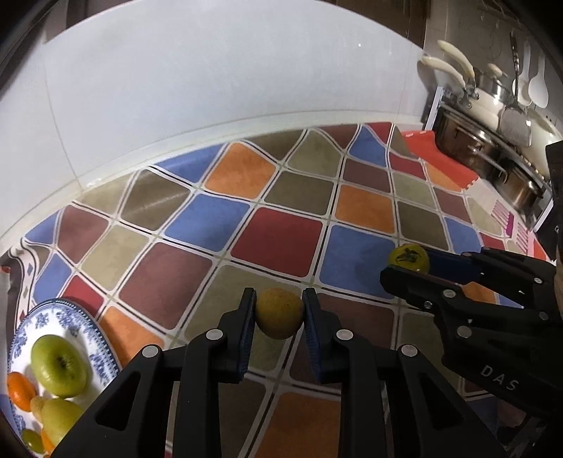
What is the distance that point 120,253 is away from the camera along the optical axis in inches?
6.86

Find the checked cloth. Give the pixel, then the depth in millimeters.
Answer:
(278, 243), 191 millimeters

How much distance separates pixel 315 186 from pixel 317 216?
5.4cm

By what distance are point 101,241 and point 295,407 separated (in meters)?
0.25

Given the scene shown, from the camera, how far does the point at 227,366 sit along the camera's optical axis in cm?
6.7

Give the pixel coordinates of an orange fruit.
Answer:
(19,391)

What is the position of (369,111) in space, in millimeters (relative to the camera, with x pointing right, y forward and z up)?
(175, 338, 247)

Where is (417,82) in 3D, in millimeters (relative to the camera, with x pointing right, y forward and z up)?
(325, 329, 368)

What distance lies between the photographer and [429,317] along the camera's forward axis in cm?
14.3

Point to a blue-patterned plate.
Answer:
[100,349]

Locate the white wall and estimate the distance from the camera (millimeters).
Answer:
(211, 88), 197 millimeters

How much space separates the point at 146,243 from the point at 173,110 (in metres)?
0.15

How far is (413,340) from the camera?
132mm

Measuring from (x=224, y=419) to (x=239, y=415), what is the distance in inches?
0.40

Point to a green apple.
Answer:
(58,365)

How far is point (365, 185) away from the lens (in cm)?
26.1

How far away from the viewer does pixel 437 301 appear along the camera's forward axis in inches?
3.31

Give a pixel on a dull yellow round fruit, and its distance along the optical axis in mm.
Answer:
(279, 312), 102 mm

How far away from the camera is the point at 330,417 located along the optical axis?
99 millimetres

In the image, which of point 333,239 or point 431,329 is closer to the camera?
point 431,329

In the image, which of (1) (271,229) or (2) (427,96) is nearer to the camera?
(1) (271,229)

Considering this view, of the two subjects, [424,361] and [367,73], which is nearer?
[424,361]

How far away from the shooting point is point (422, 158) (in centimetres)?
34.4
